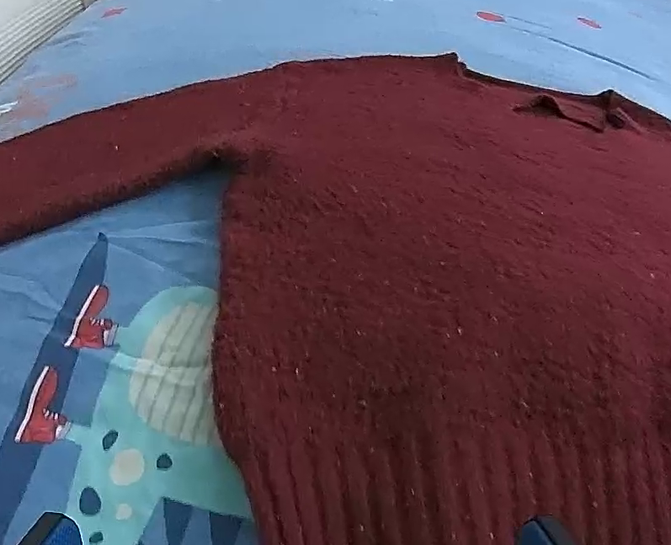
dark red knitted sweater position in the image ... x=460, y=269
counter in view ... No.
